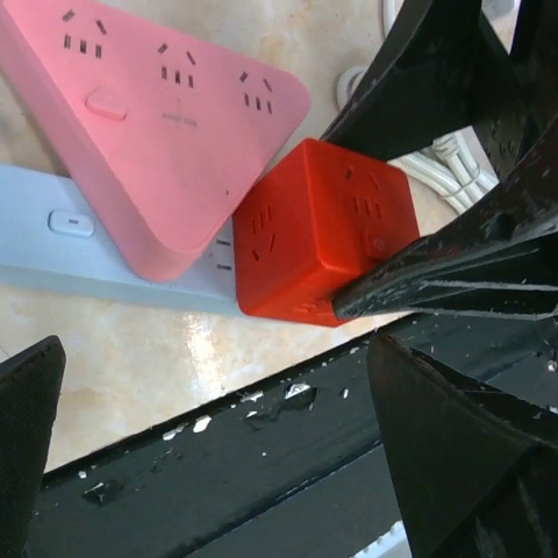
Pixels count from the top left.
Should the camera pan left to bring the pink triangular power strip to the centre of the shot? yes
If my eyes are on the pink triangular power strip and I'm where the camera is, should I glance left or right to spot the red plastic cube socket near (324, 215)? right
